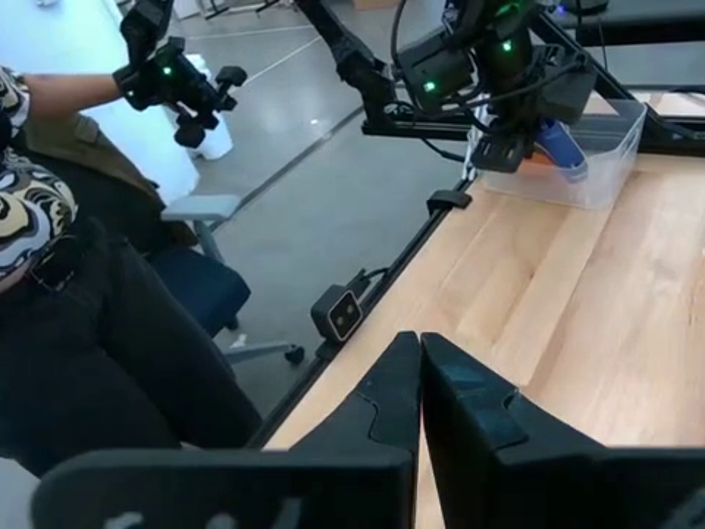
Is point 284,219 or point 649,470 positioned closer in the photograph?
point 649,470

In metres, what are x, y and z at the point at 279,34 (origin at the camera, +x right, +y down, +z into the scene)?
(-0.782, -2.496, 5.222)

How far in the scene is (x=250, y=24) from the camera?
5624 millimetres

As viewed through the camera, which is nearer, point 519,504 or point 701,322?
point 519,504

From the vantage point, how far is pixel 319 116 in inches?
133.21

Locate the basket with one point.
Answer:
[602,153]

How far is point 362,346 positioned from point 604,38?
80.1 centimetres

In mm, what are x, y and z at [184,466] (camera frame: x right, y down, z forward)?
(-12, 15, 35)

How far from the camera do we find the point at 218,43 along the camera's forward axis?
5.226 meters

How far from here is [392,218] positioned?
86.53 inches

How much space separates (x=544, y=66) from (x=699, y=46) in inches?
25.52

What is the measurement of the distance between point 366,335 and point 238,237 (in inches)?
79.94

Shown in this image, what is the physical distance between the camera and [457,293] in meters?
0.531

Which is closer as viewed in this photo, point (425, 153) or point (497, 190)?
point (497, 190)

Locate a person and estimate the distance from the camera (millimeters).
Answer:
(15,265), 619 millimeters

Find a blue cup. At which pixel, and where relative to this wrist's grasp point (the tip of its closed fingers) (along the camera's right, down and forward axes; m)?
(561, 147), offset (0.225, -0.154, 0.427)

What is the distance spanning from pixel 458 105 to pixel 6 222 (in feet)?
1.848

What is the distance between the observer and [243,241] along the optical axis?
2406 millimetres

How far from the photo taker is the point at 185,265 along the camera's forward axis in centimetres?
146.7

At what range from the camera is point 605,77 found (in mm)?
611
